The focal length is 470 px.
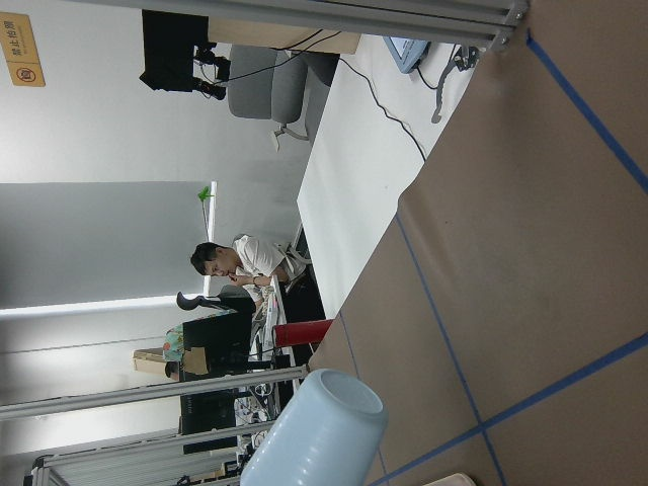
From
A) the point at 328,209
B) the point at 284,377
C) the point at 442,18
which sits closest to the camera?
the point at 442,18

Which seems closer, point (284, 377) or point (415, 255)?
point (415, 255)

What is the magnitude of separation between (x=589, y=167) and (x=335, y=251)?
1.056m

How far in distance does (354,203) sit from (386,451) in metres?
0.657

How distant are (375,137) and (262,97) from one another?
164.2 centimetres

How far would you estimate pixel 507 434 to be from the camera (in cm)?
62.6

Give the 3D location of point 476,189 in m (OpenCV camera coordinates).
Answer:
(0.214, -0.073, 0.663)

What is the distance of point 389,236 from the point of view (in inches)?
36.26

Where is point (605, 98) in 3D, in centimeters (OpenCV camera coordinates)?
(28.0, -14.2, 46.5)

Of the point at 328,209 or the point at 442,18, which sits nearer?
the point at 442,18

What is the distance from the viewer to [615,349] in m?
0.470

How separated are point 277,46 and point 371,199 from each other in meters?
0.470

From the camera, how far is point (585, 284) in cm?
49.8

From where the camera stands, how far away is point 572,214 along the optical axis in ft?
1.675

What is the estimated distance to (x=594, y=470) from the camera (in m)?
0.499

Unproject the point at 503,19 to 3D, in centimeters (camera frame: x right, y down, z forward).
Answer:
(21.2, -26.3, 55.4)

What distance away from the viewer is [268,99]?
2687mm

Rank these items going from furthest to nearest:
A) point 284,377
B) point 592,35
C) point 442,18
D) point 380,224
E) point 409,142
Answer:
point 284,377, point 380,224, point 409,142, point 442,18, point 592,35

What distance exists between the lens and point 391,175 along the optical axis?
112.6 cm

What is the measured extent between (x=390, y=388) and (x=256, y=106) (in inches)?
82.89

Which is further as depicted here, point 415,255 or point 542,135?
point 415,255

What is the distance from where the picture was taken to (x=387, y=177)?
1.143m

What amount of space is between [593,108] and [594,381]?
0.284 m
